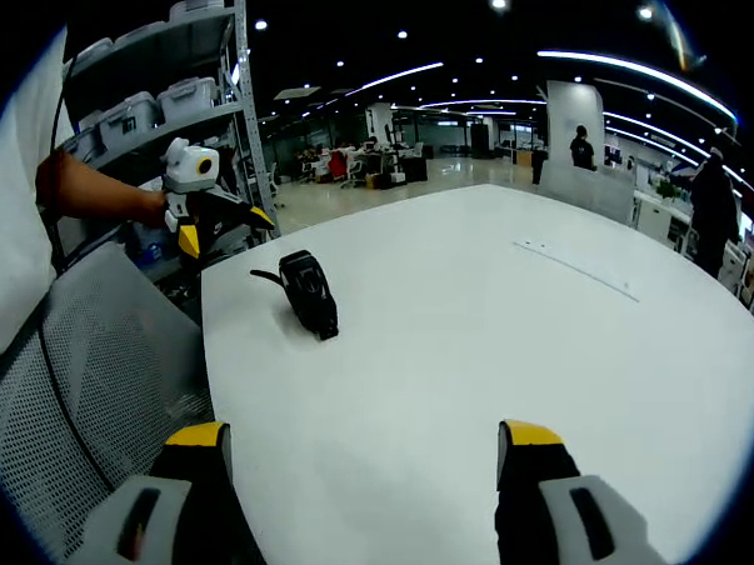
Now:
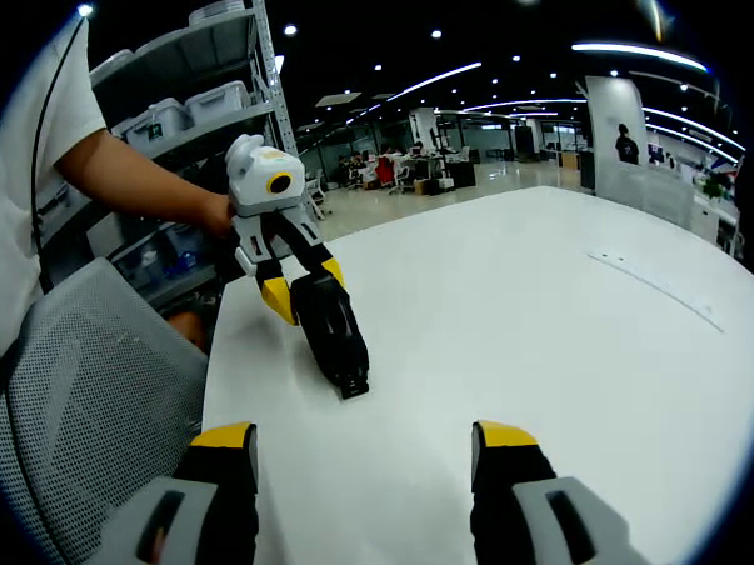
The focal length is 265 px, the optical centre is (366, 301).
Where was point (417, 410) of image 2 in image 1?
[376, 350]
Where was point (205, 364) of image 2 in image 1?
[201, 338]
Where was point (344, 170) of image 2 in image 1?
[297, 163]
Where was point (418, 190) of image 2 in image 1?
[369, 184]
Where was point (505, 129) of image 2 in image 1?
[461, 126]
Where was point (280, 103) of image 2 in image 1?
[249, 102]
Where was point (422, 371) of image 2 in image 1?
[377, 326]
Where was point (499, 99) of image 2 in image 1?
[457, 97]
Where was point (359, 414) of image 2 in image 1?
[335, 356]
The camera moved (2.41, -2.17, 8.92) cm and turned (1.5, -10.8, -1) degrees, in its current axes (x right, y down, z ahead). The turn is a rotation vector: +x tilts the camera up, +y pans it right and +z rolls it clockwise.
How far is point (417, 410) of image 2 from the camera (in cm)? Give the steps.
In image 1: (376, 350)
Lens distortion: too large to triangulate
Depth: about 18.8 cm
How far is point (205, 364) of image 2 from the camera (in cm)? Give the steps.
In image 1: (201, 338)
Lens distortion: too large to triangulate
Depth: about 30.4 cm
